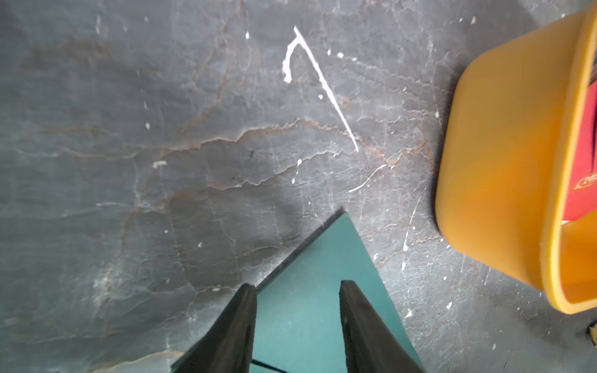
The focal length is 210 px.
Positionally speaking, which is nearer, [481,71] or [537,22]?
[481,71]

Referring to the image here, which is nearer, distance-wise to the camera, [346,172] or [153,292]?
[153,292]

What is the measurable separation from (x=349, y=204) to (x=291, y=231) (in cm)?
3.9

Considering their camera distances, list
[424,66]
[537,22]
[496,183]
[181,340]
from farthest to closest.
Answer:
1. [537,22]
2. [424,66]
3. [496,183]
4. [181,340]

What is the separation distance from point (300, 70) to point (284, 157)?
42 mm

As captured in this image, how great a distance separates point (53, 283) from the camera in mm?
75

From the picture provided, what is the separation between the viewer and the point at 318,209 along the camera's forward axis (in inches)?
4.63

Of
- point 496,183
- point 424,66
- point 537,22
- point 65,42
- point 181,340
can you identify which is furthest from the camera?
point 537,22

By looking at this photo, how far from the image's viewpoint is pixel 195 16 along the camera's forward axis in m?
0.086

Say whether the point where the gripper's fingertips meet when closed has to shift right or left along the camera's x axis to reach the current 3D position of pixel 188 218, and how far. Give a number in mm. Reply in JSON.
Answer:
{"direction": "left", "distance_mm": 48}

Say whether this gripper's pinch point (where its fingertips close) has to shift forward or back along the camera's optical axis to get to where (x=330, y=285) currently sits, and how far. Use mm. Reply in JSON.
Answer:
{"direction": "forward", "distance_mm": 29}

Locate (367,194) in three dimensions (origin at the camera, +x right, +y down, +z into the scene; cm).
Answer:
(4.4, 0.9, 13.1)

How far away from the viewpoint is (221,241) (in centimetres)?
9.8

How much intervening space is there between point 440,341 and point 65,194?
0.262 metres

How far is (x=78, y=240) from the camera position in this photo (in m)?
0.077

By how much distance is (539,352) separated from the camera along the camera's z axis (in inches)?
11.04

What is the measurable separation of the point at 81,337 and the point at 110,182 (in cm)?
5.7

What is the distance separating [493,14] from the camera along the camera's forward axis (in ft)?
0.559

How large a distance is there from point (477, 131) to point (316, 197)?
10.9cm

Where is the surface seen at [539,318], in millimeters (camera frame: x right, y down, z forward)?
(312, 170, 269)

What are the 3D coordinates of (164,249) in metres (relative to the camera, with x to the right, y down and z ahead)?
(-0.056, 0.028, 0.088)

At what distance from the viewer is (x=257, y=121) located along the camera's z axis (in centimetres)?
10.0

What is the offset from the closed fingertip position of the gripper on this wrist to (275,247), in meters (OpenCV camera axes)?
(-0.011, -0.017, 0.014)

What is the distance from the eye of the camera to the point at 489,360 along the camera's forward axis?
0.723 feet

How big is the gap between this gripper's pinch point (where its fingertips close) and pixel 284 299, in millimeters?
22

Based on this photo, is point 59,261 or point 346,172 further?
point 346,172

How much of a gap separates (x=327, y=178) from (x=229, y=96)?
64mm
